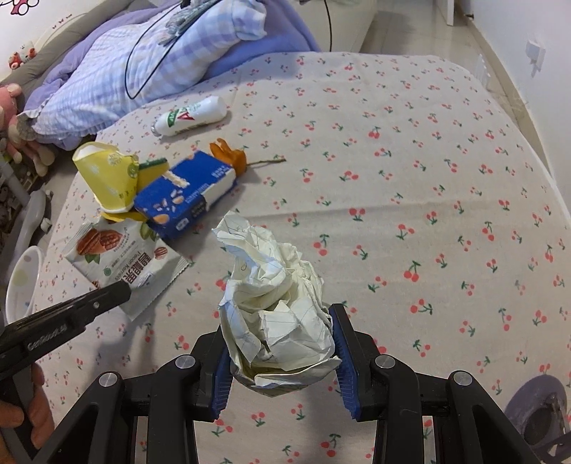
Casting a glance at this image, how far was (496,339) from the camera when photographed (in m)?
0.15

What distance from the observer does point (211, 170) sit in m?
0.25

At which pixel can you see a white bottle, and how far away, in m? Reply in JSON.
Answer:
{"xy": [191, 116], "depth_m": 0.314}

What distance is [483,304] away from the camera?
0.534ft

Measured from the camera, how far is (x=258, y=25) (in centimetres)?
29.3

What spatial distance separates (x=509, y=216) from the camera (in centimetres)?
18.6

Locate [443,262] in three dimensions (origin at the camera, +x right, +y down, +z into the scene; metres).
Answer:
(0.125, 0.017, 0.187)

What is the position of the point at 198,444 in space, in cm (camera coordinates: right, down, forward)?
(-7.0, 16.0, 15.7)

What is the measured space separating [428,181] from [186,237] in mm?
241

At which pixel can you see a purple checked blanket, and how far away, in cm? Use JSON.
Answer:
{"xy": [150, 60], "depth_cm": 41.7}

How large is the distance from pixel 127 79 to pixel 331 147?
55.6cm

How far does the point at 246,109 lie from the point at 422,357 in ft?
1.15

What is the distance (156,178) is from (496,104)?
1.509 feet

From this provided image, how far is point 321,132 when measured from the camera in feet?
0.93

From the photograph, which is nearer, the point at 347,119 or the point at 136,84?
the point at 347,119

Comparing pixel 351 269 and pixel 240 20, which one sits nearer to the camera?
pixel 351 269

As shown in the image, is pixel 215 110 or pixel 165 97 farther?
pixel 165 97

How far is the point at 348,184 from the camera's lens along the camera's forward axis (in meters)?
0.24

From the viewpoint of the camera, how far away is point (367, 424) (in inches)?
5.98
